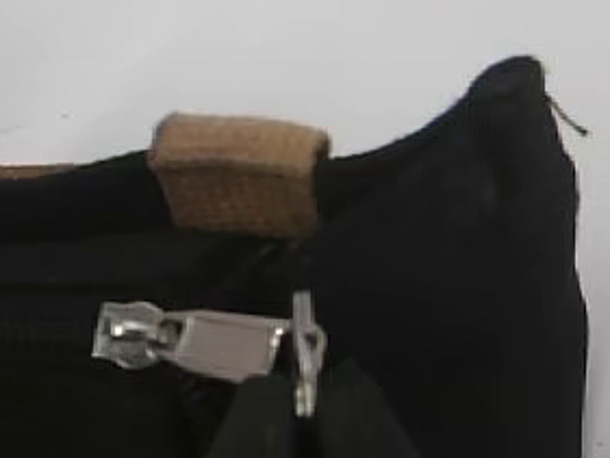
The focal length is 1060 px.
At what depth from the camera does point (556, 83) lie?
36.1 cm

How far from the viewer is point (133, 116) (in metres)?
0.38

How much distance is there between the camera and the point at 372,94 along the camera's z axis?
0.37m

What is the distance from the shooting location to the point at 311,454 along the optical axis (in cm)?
10.3

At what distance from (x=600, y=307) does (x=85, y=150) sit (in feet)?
0.60

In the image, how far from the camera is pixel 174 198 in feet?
0.54

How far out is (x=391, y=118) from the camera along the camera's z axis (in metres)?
0.36

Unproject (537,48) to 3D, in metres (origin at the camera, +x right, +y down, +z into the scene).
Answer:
(0.080, -0.062, 0.368)

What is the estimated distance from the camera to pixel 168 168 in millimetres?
161

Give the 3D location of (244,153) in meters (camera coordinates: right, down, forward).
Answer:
(-0.009, -0.011, 0.159)

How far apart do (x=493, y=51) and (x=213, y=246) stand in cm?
23.1

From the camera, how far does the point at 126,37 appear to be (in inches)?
15.69

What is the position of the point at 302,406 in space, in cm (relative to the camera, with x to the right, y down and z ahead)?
(0.0, 1.8, 10.8)

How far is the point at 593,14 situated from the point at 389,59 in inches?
2.85

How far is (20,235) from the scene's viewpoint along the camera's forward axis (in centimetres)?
17.0
